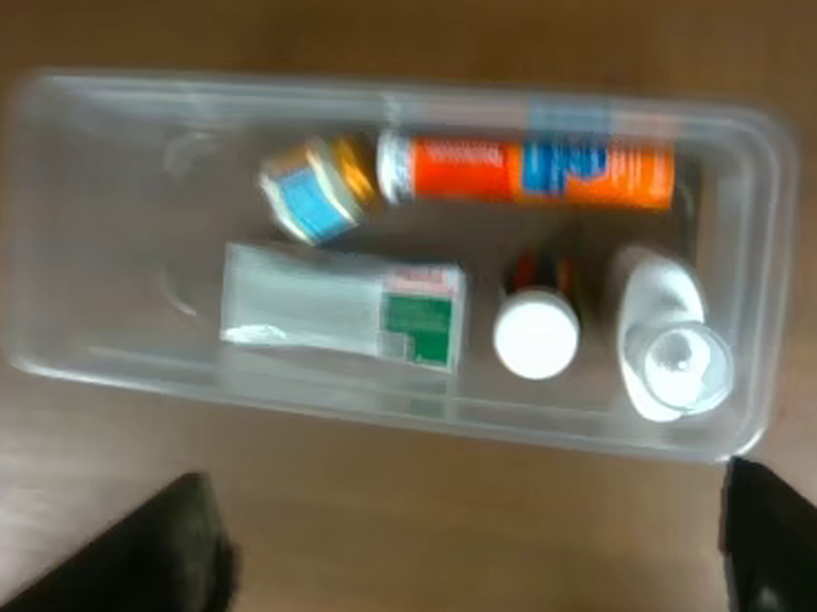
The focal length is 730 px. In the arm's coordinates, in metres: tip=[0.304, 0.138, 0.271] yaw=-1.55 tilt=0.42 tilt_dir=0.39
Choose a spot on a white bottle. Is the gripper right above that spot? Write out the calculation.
White bottle: at (673, 351)
Spot straight below the gripper: (515, 325)
Offset right in the picture ≈ 0.054 m
Offset up in the picture ≈ -0.007 m
Picture right, in the arm's axes = (cos(yaw), sin(yaw)) = (cos(-1.55), sin(-1.55)) = (0.021, -1.000)
Picture up, in the arm's axes = (-sin(yaw), cos(yaw)) = (1.000, 0.021)
Move = offset right · picture right + offset up · picture up = 0.054 · (0.021, -1.000) + (-0.007) · (1.000, 0.021) = (-0.006, -0.054) m
Goal = tip + move = (0.304, 0.138) + (-0.006, -0.054) = (0.298, 0.084) m
Distance to move = √((-0.006)² + (-0.054)²) = 0.054 m
Lined up (within 0.02 m)? 0.054 ≥ 0.02, so no
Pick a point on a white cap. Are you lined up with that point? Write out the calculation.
White cap: at (539, 324)
Spot straight below the gripper: (515, 325)
Offset right in the picture ≈ 0.008 m
Offset up in the picture ≈ 0.000 m
Picture right, in the arm's axes = (cos(yaw), sin(yaw)) = (cos(-1.55), sin(-1.55)) = (0.021, -1.000)
Picture up, in the arm's axes = (-sin(yaw), cos(yaw)) = (1.000, 0.021)
Move = offset right · picture right + offset up · picture up = 0.008 · (0.021, -1.000) + 0.000 · (1.000, 0.021) = (0.000, -0.008) m
Goal = tip + move = (0.304, 0.138) + (0.000, -0.008) = (0.304, 0.130) m
Distance to move = √(0.000² + (-0.008)²) = 0.008 m
Lined up (within 0.02 m)? 0.008 < 0.02, so yes
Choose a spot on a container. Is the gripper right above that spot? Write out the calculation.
Container: at (137, 148)
Spot straight below the gripper: (515, 325)
Offset right in the picture ≈ -0.221 m
Offset up in the picture ≈ 0.076 m
Picture right, in the arm's axes = (cos(yaw), sin(yaw)) = (cos(-1.55), sin(-1.55)) = (0.021, -1.000)
Picture up, in the arm's axes = (-sin(yaw), cos(yaw)) = (1.000, 0.021)
Move = offset right · picture right + offset up · picture up = -0.221 · (0.021, -1.000) + 0.076 · (1.000, 0.021) = (0.071, 0.223) m
Goal = tip + move = (0.304, 0.138) + (0.071, 0.223) = (0.375, 0.361) m
Distance to move = √(0.071² + 0.223²) = 0.234 m
Lined up (within 0.02 m)? 0.234 ≥ 0.02, so no
